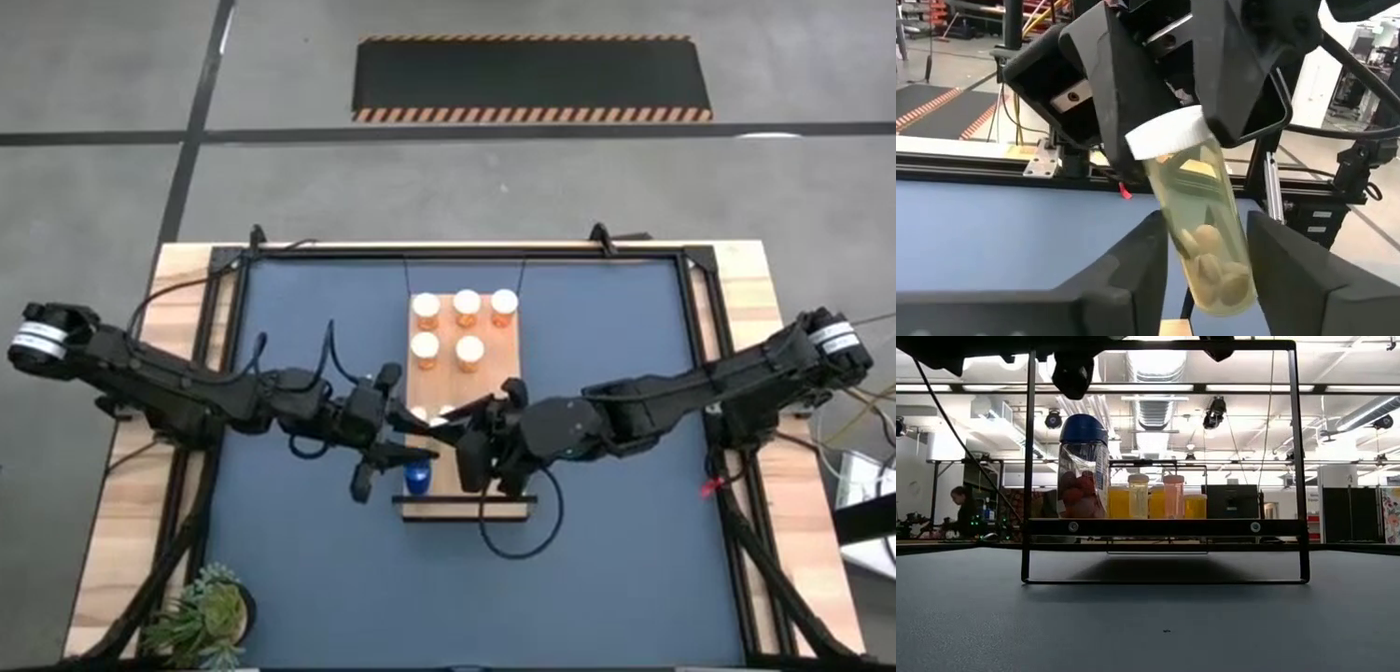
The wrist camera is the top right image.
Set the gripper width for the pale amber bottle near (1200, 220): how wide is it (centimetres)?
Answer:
2.0 centimeters
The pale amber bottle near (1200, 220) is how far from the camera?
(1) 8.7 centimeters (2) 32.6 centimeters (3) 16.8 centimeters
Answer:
1
